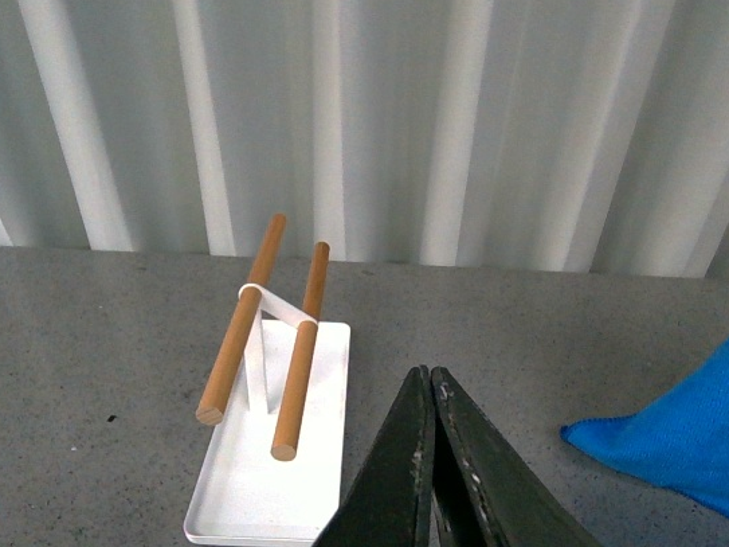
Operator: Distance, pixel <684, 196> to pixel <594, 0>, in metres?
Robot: 0.264
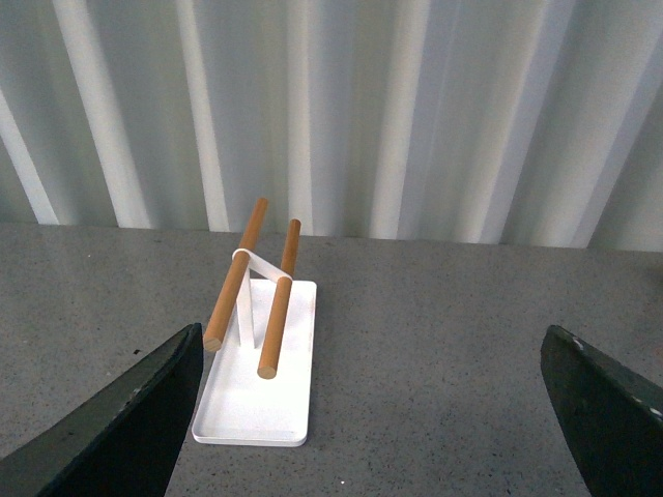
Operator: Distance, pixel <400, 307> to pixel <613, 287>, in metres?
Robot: 0.348
